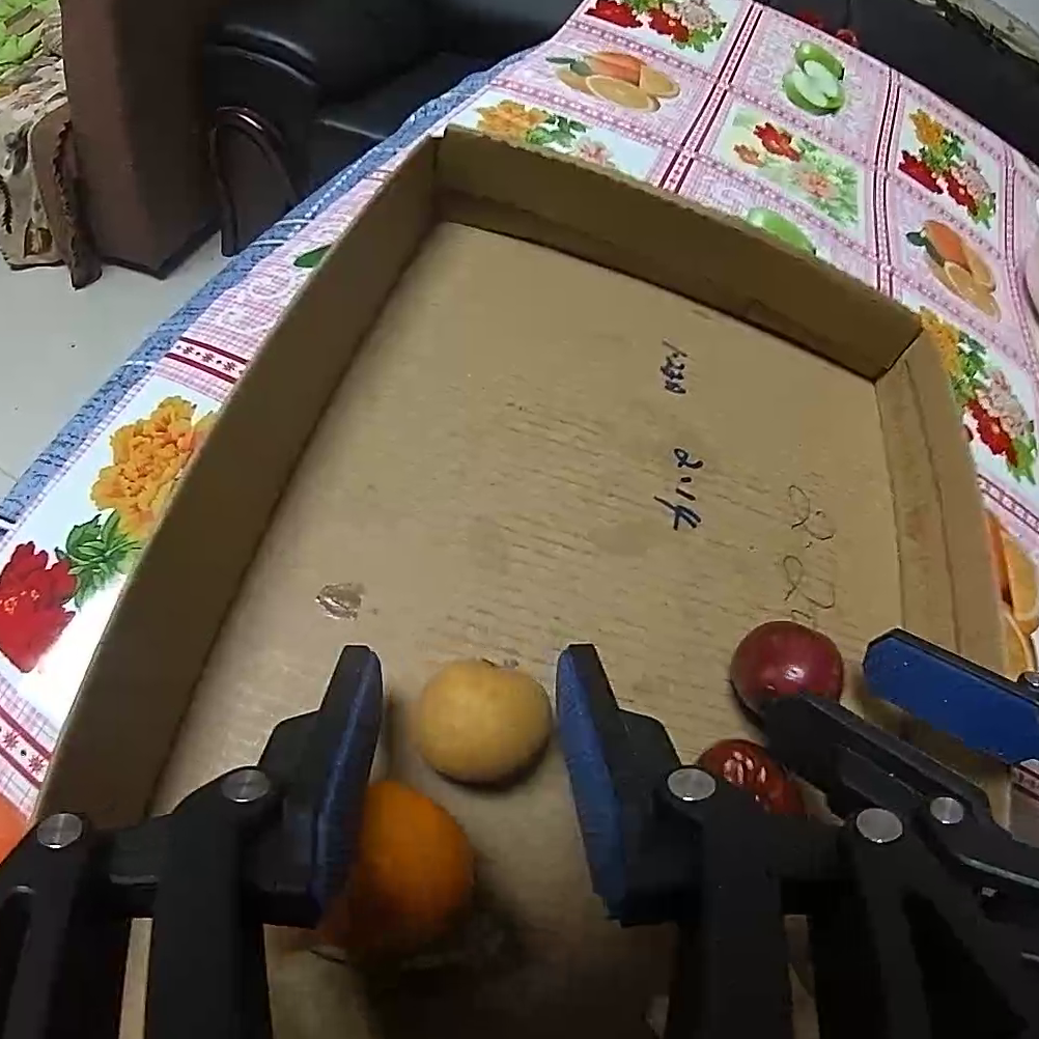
Question: Would shifting the dark red fruit at pixel (787, 660) a little to the right in the picture bring it closer to the yellow fruit at pixel (486, 719) there?
Answer: no

Question: If you number the objects in this photo along a horizontal line so that the yellow fruit at pixel (486, 719) gets a larger number than the dark red fruit at pixel (787, 660), do you start counting from the right or left?
Answer: right

Question: If a loop walks image rows from top to bottom, which of the orange at pixel (412, 867) or the dark red fruit at pixel (787, 660) does it hit first?
Answer: the dark red fruit

